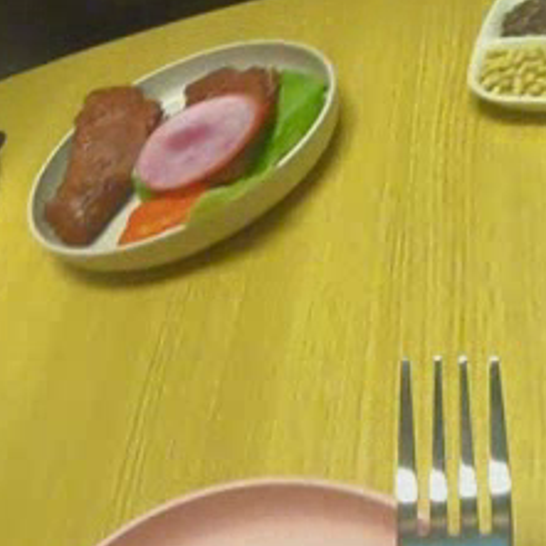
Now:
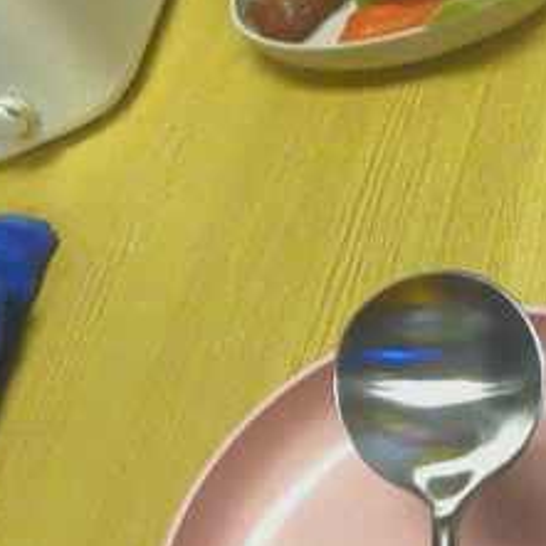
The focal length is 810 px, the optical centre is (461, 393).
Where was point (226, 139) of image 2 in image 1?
[32, 343]
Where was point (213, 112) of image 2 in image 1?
[21, 317]
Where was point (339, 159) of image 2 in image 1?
[125, 351]
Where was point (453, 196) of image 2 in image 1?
[221, 382]
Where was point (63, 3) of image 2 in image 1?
out of view
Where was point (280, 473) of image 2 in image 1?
out of view
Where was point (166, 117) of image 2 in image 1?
out of view
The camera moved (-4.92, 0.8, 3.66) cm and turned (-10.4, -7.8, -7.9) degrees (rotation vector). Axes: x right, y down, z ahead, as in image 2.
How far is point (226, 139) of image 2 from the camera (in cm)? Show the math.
Same point in image 1: (32, 343)
Lens distortion: too large to triangulate
Depth ≈ 37.1 cm
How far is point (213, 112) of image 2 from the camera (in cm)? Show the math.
Same point in image 1: (21, 317)
Lens distortion: too large to triangulate
Depth ≈ 38.6 cm
